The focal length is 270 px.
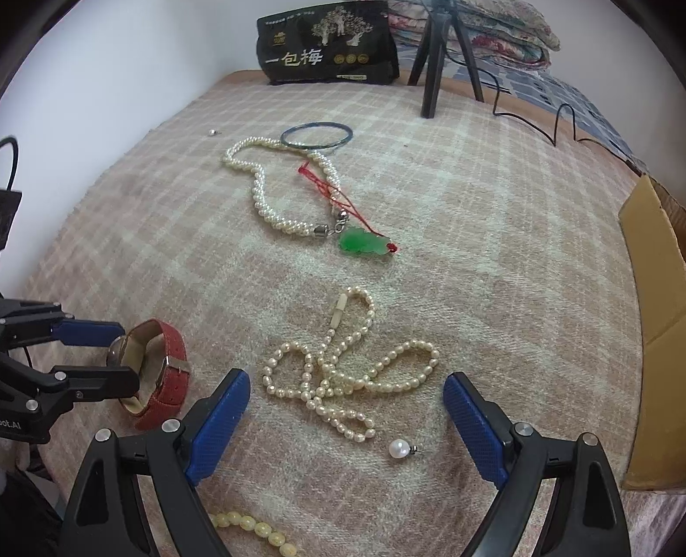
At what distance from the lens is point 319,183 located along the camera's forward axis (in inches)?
7.38

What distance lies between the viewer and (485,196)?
17.2cm

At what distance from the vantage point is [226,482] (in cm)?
9.1

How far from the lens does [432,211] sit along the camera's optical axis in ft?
0.543

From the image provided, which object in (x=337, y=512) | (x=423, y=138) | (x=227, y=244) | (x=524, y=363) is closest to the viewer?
(x=337, y=512)

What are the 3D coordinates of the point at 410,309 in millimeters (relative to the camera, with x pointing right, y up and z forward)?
(34, -16, 130)

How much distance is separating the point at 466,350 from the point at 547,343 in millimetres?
51

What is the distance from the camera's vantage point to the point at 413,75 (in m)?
0.317

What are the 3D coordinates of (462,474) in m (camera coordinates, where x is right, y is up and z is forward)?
(0.053, -0.084, 0.085)

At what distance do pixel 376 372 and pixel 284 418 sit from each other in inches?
1.86

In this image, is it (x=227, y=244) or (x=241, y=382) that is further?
(x=227, y=244)

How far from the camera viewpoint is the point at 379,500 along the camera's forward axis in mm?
84

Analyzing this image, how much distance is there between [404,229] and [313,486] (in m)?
0.147

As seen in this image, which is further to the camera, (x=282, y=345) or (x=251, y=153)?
(x=251, y=153)

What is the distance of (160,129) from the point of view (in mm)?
355

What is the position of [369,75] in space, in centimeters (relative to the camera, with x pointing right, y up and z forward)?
(3.9, 31.0, 32.0)

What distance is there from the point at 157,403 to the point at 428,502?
0.136 meters

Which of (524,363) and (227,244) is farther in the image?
(227,244)

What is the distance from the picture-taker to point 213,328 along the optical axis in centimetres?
13.5

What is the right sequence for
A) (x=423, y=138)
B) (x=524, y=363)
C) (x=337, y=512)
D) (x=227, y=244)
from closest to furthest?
(x=337, y=512), (x=524, y=363), (x=227, y=244), (x=423, y=138)

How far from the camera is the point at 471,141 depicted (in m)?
0.217

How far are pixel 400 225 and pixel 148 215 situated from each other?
22.9cm

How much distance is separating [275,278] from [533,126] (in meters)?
0.355
